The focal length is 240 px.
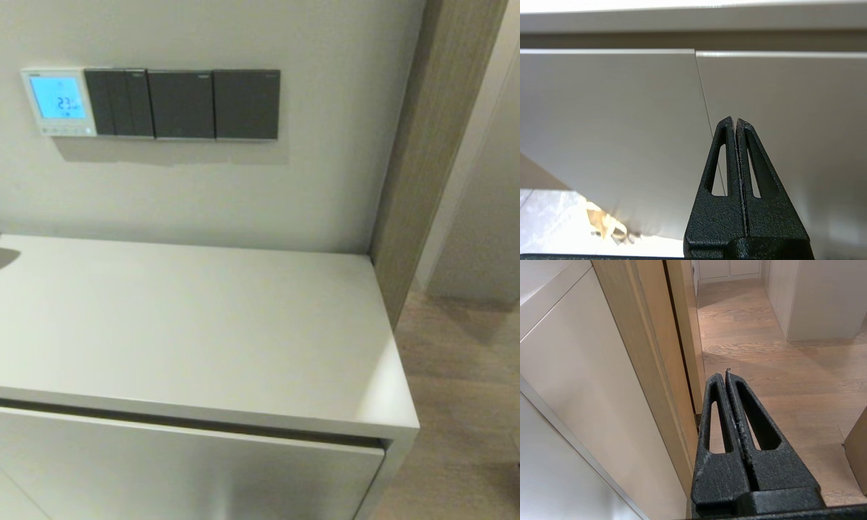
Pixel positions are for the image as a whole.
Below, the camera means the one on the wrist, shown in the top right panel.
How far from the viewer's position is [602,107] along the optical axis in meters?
0.414

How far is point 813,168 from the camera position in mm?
397

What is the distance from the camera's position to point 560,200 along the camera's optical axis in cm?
128.8

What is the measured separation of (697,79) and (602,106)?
0.188 metres

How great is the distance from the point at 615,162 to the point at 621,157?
0.144 ft

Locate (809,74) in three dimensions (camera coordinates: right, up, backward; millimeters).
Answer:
(135, 65, -261)

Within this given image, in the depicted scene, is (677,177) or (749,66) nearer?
(749,66)

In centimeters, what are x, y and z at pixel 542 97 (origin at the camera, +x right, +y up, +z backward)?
(-26.1, 5.7, -43.2)

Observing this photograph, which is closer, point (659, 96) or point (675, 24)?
point (675, 24)

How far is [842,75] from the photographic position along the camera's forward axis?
0.824 feet

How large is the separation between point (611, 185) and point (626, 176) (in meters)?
0.115

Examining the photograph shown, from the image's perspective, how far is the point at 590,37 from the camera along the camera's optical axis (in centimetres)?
31.4

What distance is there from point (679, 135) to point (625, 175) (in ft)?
0.900

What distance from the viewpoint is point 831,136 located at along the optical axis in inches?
12.89

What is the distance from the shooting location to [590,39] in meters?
0.316

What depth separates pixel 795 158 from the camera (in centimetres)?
38.9

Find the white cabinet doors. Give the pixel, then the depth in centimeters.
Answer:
[809, 126], 32.3 centimeters
